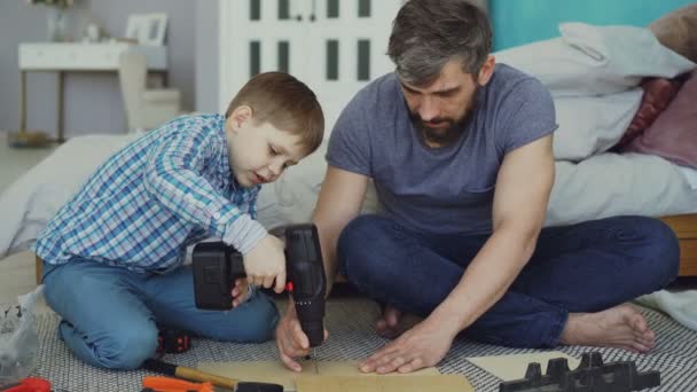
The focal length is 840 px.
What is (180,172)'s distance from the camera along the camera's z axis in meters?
1.32

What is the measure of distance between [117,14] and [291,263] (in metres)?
6.05

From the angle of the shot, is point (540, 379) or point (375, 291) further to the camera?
point (375, 291)

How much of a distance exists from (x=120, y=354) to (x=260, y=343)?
0.32 meters

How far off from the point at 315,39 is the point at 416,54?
3.93 m

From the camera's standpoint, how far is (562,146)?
6.76ft

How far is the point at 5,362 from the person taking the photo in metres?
1.37

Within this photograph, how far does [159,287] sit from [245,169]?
13.8 inches

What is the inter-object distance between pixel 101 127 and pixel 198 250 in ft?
19.9

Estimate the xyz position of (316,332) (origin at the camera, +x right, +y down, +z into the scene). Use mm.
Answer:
(-50, 216, 1333)

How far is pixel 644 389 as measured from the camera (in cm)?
132

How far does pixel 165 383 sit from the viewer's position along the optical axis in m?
1.23

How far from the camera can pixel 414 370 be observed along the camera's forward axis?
1.41 meters

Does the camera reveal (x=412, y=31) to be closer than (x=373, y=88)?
Yes

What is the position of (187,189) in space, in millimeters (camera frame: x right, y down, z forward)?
(-246, -10, 1288)

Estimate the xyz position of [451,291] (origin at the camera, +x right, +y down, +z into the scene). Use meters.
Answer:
(0.18, 0.17, 1.51)

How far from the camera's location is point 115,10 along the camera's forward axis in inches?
269

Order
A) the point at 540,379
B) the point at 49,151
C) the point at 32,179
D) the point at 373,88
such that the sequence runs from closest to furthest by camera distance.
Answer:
1. the point at 540,379
2. the point at 373,88
3. the point at 32,179
4. the point at 49,151

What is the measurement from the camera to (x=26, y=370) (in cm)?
141

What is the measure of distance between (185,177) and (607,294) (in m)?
0.82

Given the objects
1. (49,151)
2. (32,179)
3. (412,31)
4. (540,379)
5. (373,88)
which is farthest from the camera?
(49,151)

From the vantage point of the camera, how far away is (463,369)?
4.83 feet

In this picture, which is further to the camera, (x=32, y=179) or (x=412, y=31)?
(x=32, y=179)
